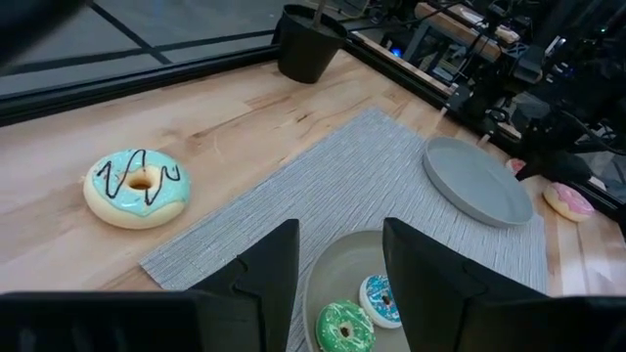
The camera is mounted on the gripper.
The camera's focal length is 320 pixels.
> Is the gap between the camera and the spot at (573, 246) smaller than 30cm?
no
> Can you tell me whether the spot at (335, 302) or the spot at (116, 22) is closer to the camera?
the spot at (335, 302)
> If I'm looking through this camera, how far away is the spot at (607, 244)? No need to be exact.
about 56cm
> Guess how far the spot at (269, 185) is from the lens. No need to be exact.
about 37cm
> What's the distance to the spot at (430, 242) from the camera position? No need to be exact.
about 8cm
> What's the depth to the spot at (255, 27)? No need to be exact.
about 306cm
